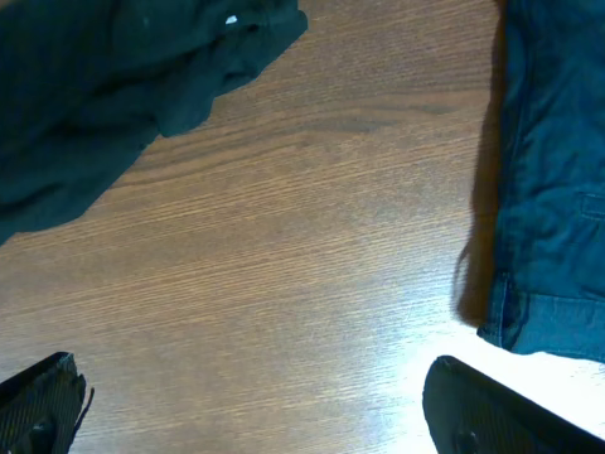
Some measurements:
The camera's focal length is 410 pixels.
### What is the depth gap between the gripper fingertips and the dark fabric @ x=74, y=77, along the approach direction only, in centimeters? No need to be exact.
22

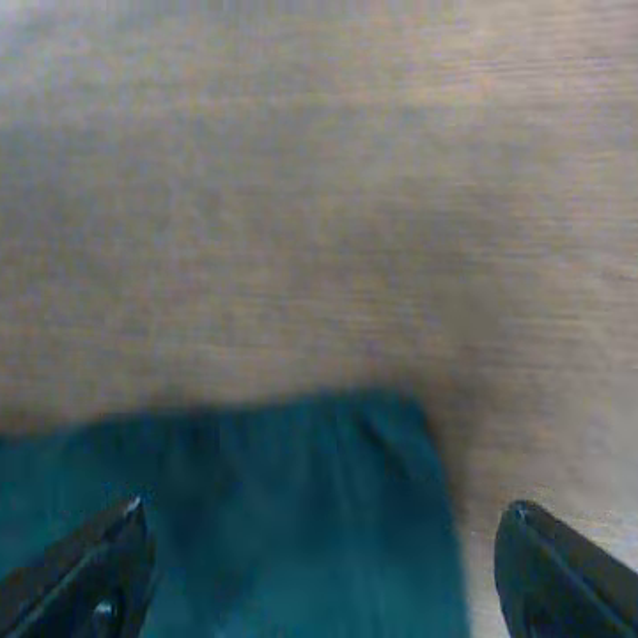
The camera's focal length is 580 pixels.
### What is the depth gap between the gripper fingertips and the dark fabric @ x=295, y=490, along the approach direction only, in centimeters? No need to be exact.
4

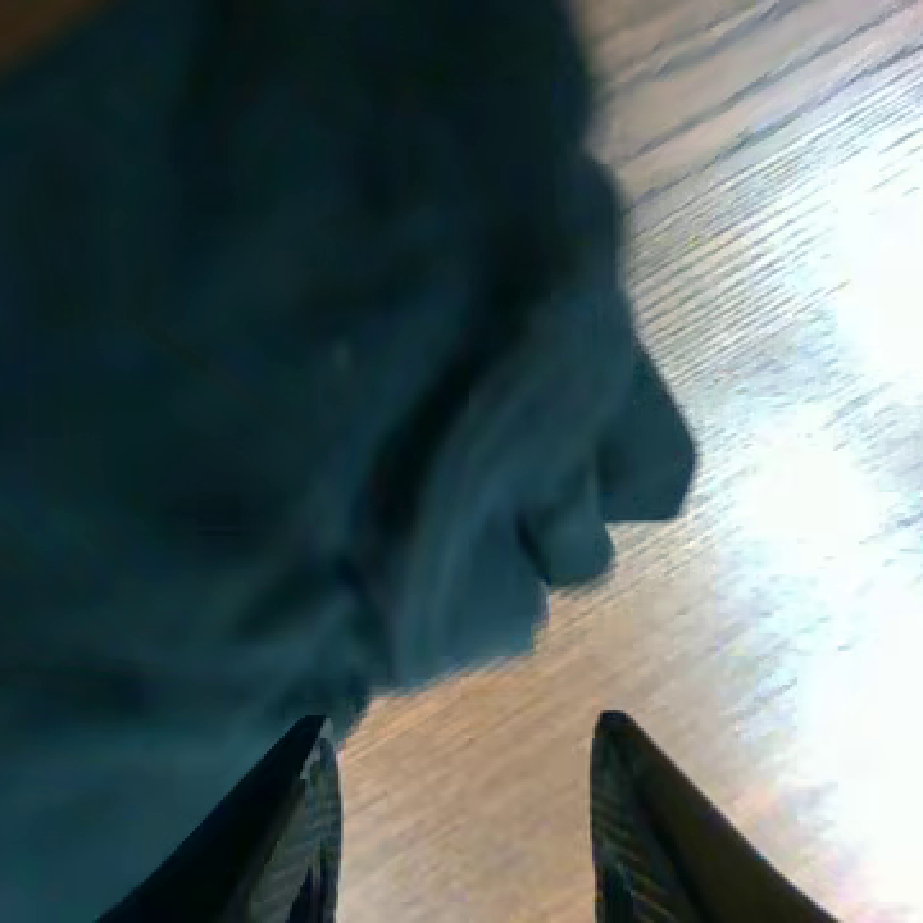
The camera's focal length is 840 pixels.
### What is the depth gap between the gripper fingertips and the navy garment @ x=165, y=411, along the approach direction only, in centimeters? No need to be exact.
7

